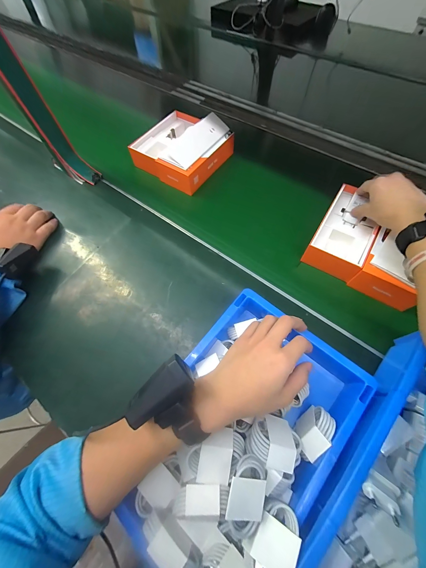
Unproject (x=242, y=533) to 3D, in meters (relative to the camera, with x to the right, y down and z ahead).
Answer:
(0.029, 0.240, 0.216)

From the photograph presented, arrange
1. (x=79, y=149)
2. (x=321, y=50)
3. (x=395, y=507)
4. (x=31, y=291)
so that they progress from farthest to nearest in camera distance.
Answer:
1. (x=321, y=50)
2. (x=79, y=149)
3. (x=31, y=291)
4. (x=395, y=507)

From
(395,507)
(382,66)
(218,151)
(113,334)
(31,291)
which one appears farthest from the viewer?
(382,66)

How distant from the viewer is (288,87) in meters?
1.057

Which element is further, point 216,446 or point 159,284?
point 159,284

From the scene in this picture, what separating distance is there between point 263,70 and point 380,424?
51.43 inches

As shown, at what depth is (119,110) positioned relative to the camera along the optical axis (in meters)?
0.739

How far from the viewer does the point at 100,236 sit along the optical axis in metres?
0.494

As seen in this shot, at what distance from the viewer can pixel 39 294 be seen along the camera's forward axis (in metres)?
0.446

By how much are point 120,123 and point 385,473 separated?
101.5cm

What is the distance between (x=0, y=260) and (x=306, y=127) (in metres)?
0.797

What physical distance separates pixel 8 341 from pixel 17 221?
23.9 cm

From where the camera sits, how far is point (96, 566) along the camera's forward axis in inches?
21.18

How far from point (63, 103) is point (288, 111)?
105.1cm

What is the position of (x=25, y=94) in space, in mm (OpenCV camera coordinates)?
(-362, -366, 434)

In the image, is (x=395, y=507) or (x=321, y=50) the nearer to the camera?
(x=395, y=507)

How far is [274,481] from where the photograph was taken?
0.248m

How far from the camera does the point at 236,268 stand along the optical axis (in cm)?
43.6

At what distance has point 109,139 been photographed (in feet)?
2.306

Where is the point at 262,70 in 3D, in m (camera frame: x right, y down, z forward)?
(0.216, -0.930, 0.975)

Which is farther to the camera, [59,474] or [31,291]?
[31,291]

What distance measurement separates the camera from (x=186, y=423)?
0.740 ft

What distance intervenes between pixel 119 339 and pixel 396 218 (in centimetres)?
48.9
